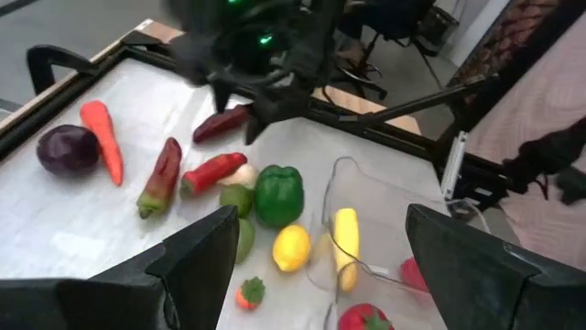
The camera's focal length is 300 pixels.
- left or right for the carrot at x=102, y=137
- left
- How far am I from the yellow corn at x=347, y=233, measured at the fingertips? Give it in millimeters.
- 361 mm
- What is the projected distance from the fingertips to the carrot at x=102, y=137 along the approach direction? Give it in millimeters.
- 311 mm
